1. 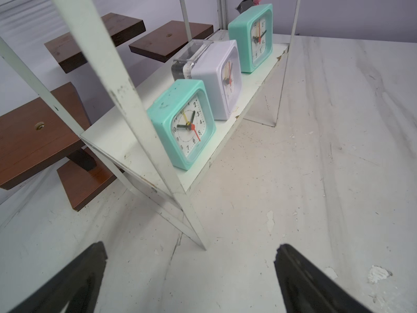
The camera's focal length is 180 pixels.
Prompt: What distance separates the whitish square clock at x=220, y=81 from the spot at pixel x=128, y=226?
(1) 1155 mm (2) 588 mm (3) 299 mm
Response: 3

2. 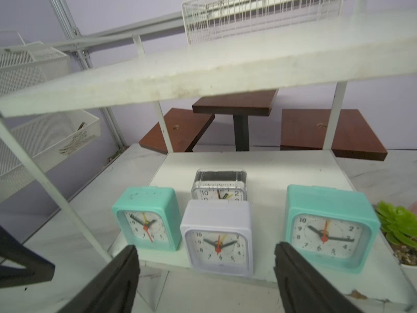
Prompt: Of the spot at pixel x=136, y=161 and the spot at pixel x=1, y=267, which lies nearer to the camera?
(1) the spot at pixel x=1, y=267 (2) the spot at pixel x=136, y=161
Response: 1

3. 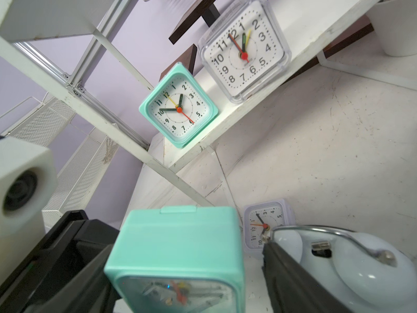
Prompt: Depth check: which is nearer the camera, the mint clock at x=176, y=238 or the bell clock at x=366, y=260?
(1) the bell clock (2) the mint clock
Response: 2

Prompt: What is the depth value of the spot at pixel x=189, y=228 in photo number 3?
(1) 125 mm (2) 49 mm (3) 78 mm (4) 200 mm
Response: 3

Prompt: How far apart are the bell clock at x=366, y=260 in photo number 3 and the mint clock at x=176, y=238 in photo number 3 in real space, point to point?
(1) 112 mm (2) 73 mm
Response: 1

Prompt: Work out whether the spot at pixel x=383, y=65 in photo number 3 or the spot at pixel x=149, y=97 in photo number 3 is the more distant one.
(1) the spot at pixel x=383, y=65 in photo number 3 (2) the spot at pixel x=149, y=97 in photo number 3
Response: 1

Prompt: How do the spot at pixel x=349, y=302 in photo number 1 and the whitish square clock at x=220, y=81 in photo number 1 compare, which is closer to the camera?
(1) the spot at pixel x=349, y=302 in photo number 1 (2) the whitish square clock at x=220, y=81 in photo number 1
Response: 1

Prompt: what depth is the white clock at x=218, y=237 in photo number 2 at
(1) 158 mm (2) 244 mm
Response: 1

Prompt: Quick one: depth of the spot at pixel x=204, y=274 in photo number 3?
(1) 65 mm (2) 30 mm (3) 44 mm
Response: 1

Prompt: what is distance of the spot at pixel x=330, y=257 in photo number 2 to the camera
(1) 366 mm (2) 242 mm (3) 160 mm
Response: 3

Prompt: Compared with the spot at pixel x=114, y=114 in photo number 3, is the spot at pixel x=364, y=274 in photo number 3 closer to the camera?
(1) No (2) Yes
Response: 2

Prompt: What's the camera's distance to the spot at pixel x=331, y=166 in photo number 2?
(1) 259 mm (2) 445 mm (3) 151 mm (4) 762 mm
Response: 1

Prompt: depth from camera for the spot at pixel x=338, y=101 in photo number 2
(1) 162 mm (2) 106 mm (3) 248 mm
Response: 3

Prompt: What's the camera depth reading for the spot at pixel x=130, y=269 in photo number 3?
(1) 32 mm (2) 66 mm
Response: 2

